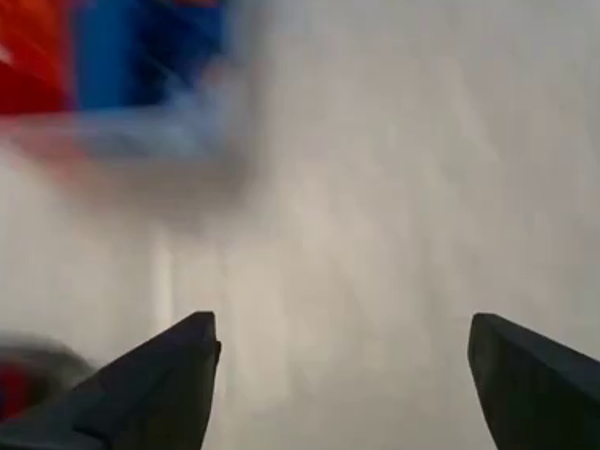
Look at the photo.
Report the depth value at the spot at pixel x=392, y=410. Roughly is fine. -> ~25 cm
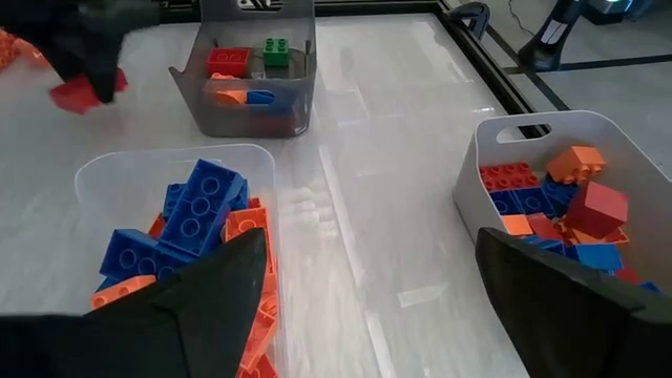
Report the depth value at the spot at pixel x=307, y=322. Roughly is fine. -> ~27 cm
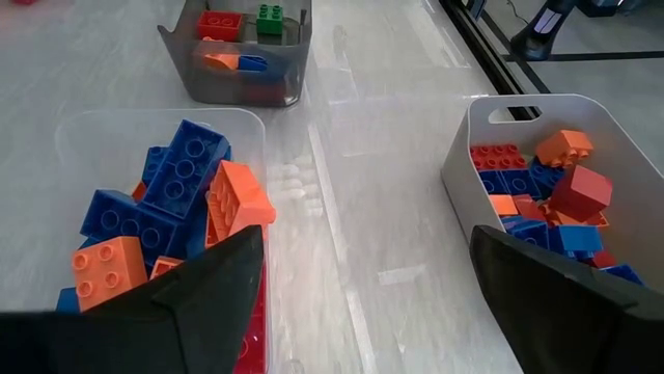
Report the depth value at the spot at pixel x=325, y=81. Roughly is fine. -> ~41 cm
